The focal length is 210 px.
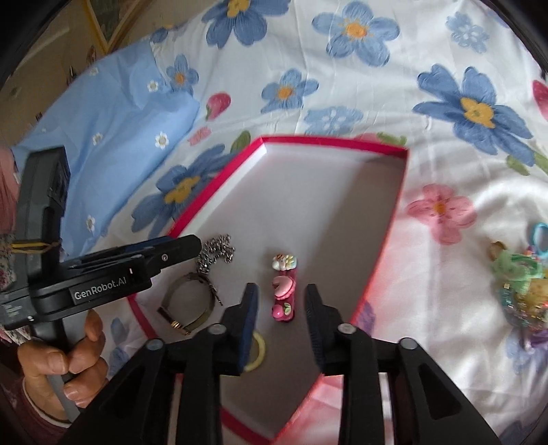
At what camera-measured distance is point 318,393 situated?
4.35 inches

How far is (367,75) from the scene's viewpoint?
0.316 m

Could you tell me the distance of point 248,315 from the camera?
0.296ft

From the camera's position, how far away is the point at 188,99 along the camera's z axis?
541 millimetres

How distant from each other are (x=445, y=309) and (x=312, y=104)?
1.399 feet

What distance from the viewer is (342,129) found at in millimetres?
313

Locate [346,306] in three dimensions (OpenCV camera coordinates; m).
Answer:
(0.049, 0.052, 0.141)

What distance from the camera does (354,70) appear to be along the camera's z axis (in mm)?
320

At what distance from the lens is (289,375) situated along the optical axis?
0.123 meters

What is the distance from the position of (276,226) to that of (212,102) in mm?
549

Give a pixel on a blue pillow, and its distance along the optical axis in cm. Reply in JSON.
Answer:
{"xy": [113, 137], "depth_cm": 48.2}

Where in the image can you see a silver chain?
(216, 252)

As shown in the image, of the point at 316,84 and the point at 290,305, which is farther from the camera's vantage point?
the point at 316,84

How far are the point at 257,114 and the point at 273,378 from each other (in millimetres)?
496

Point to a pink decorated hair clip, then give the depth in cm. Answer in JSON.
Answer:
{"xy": [284, 291], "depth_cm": 15.4}

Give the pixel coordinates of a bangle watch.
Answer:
(187, 308)

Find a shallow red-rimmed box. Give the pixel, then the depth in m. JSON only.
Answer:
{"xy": [365, 211], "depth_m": 0.185}

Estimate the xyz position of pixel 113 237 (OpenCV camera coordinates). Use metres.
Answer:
(-0.382, 0.006, 0.380)

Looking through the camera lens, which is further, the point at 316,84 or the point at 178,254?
the point at 316,84

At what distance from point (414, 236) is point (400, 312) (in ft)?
0.247

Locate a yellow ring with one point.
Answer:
(257, 353)

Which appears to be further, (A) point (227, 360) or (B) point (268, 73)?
(B) point (268, 73)

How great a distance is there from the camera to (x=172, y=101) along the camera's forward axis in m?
0.526
